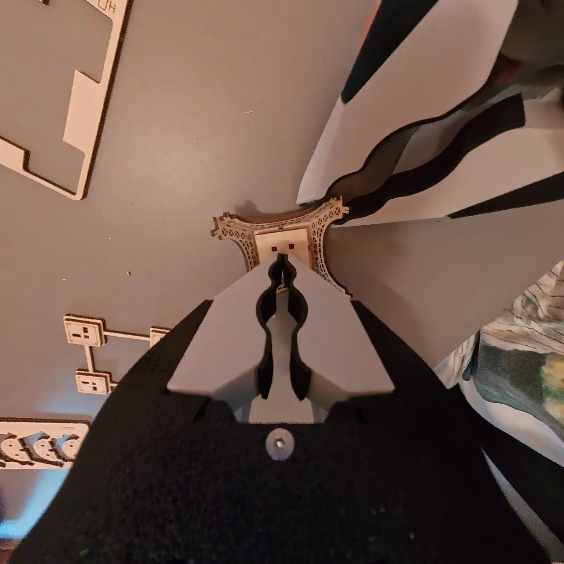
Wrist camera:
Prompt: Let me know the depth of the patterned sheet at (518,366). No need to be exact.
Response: 210mm

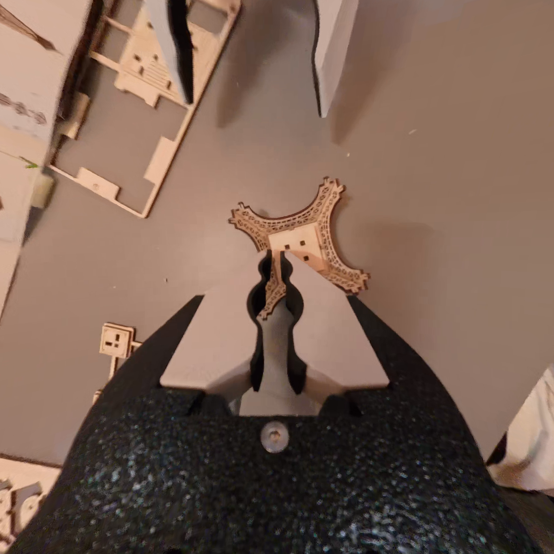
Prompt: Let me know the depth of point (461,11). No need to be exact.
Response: 151mm

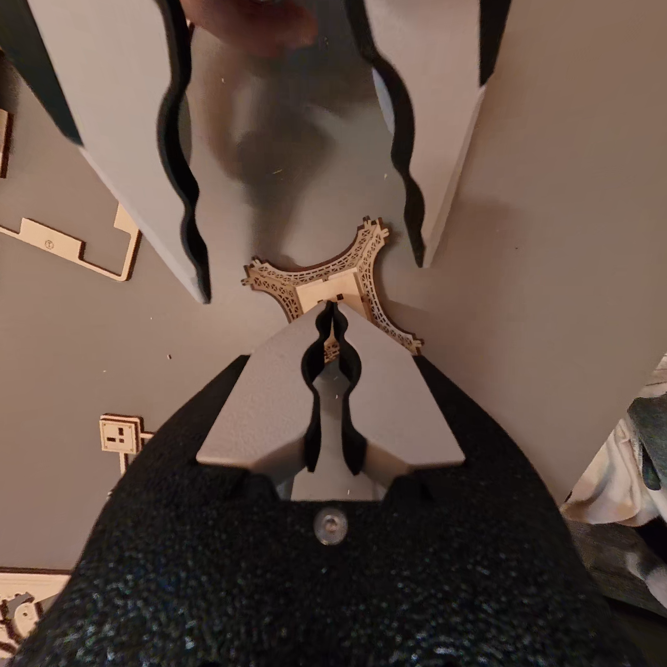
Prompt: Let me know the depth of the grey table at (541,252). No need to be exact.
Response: 155mm

